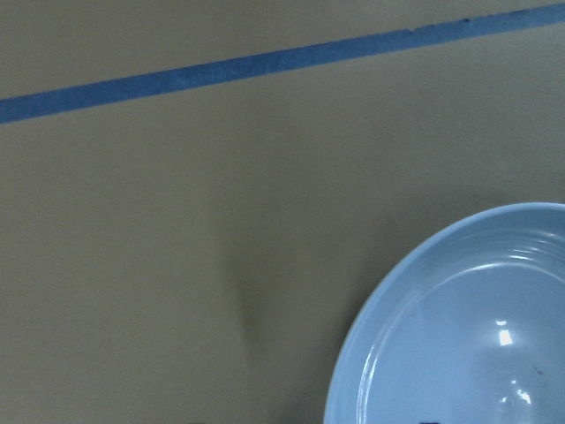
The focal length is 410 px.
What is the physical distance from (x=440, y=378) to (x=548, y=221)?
8.8 cm

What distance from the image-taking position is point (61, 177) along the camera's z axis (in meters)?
0.176

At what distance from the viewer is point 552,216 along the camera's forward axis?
18.6cm

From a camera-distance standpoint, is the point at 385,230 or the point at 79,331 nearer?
the point at 79,331

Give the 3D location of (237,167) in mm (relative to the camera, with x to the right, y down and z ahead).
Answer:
(-21, -22, 189)

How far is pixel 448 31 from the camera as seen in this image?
0.208m

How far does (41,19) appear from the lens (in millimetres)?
176

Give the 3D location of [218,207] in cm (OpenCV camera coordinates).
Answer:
(-2.9, -0.3, 18.7)

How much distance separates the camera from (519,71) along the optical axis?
0.217 metres

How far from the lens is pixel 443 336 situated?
192mm

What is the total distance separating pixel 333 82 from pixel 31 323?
0.566 ft

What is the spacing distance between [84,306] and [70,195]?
4.8 cm

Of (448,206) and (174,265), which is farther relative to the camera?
(448,206)

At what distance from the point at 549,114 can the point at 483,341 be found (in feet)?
0.412

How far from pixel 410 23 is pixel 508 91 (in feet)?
0.208

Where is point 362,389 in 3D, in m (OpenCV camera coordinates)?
(0.036, 0.078, 0.184)

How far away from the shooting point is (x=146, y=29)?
18.4cm

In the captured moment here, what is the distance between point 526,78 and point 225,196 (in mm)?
171

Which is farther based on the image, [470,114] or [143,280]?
[470,114]

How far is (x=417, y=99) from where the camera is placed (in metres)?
0.206

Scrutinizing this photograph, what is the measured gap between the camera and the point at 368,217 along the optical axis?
200 mm
